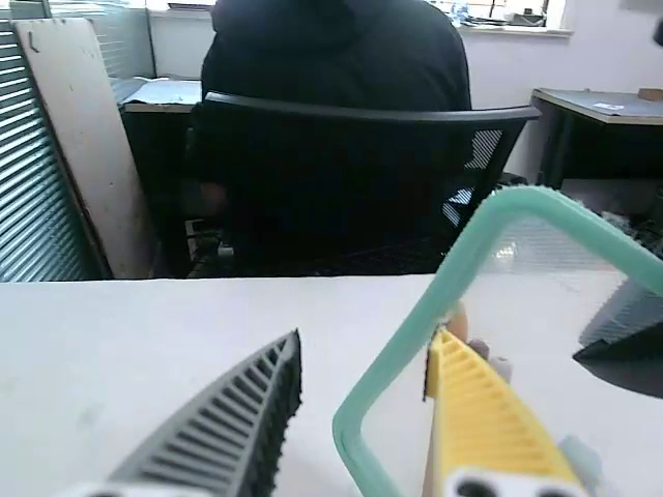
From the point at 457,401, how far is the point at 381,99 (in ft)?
2.387

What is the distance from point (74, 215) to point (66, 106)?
0.256m

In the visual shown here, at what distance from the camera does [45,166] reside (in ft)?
3.303

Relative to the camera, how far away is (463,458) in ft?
0.280

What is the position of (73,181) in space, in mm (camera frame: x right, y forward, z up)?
(-603, 1097, 155)

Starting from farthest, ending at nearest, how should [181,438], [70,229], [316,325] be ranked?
[70,229], [316,325], [181,438]

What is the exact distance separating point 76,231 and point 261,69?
0.646 metres

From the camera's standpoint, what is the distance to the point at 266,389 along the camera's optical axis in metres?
0.104

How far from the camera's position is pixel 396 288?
50.9cm

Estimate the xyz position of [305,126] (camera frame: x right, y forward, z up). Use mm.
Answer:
(-35, 617, 160)

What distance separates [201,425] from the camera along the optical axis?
0.303ft

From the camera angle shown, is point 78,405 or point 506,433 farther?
point 78,405

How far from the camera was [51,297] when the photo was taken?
1.622 feet

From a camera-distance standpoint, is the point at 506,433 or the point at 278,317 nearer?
the point at 506,433

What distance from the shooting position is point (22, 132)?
0.931 metres

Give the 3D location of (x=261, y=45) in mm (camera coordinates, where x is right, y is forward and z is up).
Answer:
(-115, 773, 334)

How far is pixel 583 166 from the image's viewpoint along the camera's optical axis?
2.133 meters

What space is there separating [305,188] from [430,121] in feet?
0.673

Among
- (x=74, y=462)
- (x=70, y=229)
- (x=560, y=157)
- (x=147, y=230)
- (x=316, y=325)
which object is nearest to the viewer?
(x=74, y=462)

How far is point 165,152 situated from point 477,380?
5.311 feet

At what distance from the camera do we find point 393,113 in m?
0.634

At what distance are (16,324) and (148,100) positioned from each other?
1.295 metres

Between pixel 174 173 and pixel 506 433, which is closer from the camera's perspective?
pixel 506 433
